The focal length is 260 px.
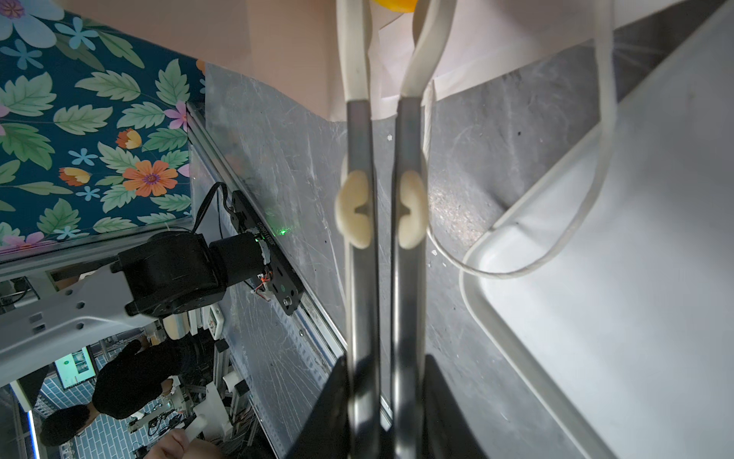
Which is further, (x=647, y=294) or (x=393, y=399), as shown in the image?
(x=647, y=294)

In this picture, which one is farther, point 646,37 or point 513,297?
point 513,297

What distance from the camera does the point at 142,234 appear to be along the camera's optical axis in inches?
23.54

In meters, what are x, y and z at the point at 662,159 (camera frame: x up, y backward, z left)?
(0.025, -0.109, -0.118)

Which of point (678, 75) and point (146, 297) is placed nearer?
point (678, 75)

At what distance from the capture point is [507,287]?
0.166 metres

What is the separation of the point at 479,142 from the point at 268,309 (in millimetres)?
435

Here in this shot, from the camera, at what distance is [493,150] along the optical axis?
0.155 metres

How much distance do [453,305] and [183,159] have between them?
643 mm

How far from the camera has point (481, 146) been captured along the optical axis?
159mm

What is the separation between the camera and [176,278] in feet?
0.938

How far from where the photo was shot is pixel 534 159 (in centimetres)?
14.2

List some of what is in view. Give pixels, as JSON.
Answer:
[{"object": "cord handle", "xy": [607, 130]}]

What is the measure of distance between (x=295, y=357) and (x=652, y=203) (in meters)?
0.457

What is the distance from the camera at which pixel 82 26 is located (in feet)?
1.186

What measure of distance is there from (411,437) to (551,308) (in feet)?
0.425

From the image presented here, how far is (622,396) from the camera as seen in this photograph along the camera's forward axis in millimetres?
138

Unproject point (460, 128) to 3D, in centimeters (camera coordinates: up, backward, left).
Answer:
(5.6, -16.5, -4.9)
